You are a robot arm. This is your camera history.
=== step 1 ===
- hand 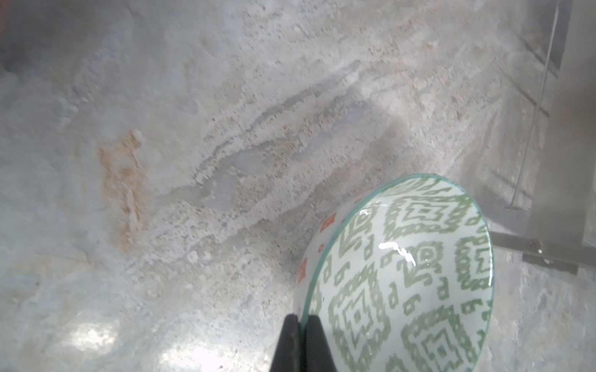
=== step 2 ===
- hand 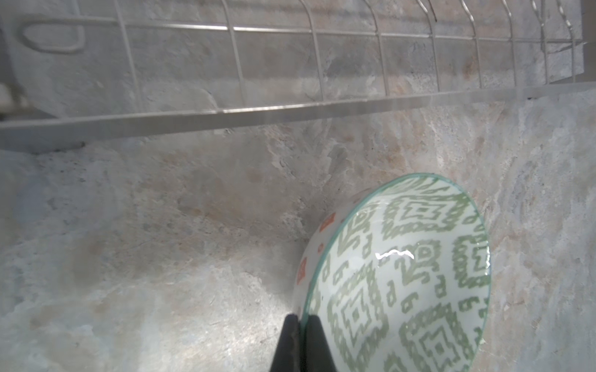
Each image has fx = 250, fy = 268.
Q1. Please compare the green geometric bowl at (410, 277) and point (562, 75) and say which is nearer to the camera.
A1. green geometric bowl at (410, 277)

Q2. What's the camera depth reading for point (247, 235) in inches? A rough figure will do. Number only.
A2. 6

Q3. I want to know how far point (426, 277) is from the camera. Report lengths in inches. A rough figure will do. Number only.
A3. 6

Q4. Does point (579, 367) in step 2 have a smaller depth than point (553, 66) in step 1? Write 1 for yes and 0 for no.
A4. 0

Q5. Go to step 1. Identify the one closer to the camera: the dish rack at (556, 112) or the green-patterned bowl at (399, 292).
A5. green-patterned bowl

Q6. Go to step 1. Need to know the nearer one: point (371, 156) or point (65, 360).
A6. point (65, 360)

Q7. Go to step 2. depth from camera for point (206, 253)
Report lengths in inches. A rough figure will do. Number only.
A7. 6

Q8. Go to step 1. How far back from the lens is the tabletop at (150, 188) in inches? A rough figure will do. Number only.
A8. 5

